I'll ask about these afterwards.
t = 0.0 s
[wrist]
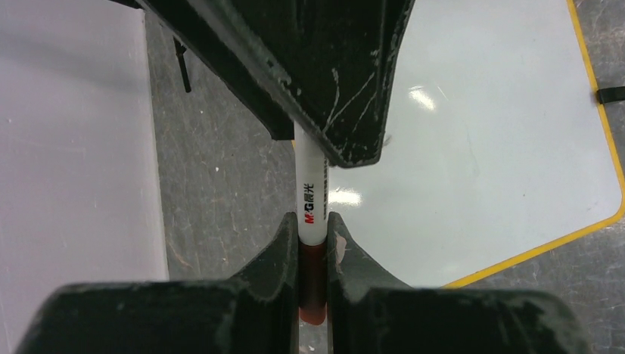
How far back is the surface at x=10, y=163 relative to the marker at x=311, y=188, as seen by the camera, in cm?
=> about 35.9 centimeters
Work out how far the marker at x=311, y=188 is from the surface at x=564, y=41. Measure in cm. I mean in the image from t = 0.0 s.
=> about 31.4 centimeters
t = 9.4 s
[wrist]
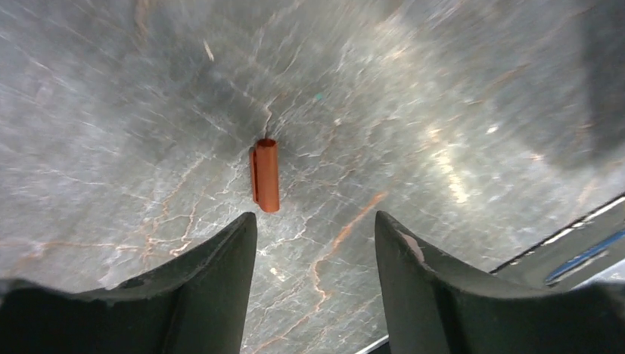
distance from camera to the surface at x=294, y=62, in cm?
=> about 15.4 centimeters
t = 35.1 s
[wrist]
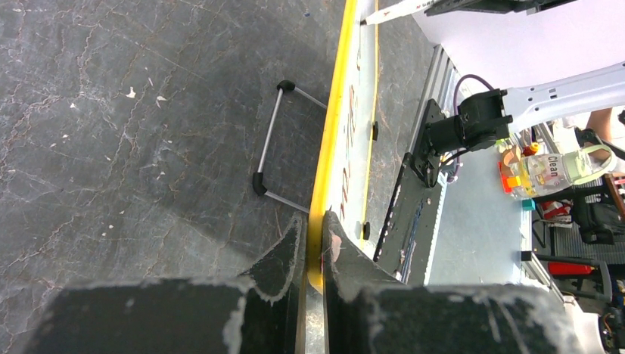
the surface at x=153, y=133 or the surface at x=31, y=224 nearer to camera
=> the surface at x=31, y=224
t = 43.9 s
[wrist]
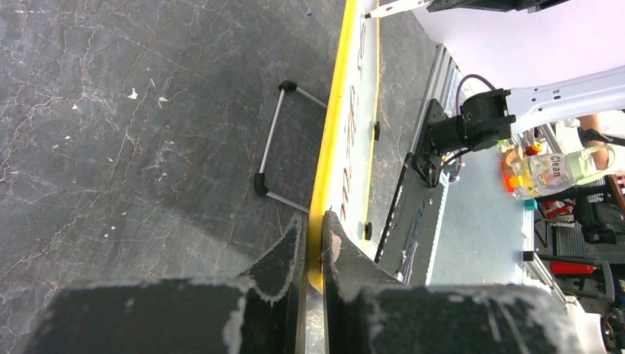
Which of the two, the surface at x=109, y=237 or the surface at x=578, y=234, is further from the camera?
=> the surface at x=578, y=234
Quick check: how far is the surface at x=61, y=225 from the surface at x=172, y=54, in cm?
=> about 18.4 centimeters
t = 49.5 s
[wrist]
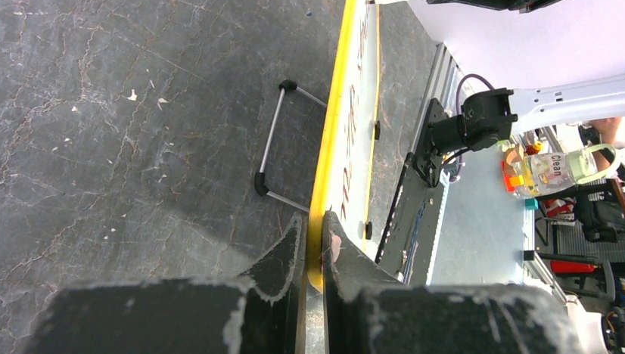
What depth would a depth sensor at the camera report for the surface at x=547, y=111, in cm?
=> about 49.3 centimeters
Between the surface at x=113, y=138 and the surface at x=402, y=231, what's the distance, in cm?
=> about 40.5 centimeters
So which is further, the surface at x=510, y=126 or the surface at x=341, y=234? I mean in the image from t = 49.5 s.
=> the surface at x=510, y=126
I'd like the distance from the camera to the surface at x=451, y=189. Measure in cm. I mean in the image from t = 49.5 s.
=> about 64.7 centimeters
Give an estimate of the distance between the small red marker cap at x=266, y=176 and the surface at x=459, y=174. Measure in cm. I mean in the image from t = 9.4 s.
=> about 13.4 centimeters
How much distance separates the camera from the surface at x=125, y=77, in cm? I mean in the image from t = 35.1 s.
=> about 29.2 centimeters
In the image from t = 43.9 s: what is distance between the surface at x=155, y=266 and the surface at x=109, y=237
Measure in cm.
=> about 4.2 centimeters
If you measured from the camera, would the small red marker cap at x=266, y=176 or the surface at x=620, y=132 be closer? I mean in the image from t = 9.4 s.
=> the small red marker cap at x=266, y=176
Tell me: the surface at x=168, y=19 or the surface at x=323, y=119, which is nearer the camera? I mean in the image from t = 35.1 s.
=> the surface at x=168, y=19
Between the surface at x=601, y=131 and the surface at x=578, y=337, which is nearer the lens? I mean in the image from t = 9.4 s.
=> the surface at x=578, y=337
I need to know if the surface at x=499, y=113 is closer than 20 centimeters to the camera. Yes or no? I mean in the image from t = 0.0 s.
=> no
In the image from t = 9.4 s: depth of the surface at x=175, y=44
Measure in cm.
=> about 13.7 centimeters
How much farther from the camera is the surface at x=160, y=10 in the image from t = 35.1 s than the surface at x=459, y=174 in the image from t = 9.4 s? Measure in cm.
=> 10.6 centimeters
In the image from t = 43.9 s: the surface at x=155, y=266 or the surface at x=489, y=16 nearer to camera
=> the surface at x=155, y=266
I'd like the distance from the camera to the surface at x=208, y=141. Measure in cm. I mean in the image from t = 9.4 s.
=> about 16.4 centimeters
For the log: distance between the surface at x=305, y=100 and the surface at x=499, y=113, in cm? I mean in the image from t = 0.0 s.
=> about 25.4 centimeters
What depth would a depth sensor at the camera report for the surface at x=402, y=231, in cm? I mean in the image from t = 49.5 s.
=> about 51.1 centimeters
